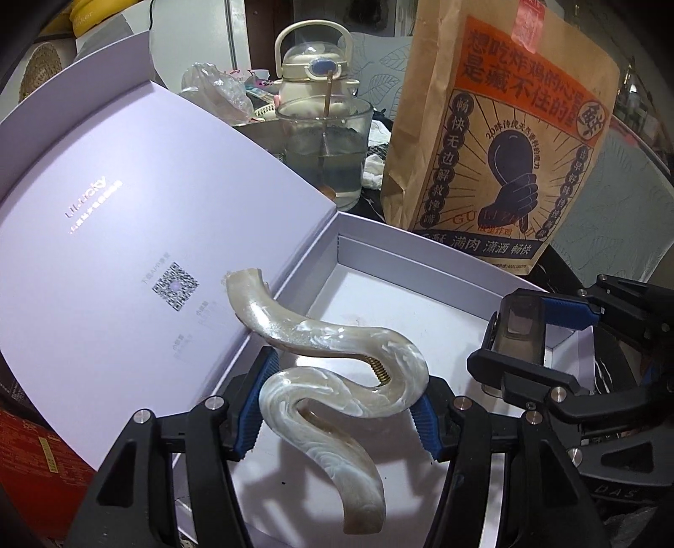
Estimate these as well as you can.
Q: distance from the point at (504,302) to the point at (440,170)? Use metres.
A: 0.085m
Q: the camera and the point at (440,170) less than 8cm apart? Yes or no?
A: no
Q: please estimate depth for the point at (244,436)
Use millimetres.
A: 67mm
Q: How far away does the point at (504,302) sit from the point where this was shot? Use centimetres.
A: 11.6cm
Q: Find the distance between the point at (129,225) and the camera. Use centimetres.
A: 10.3cm
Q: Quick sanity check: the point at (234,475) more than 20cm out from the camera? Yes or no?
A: no
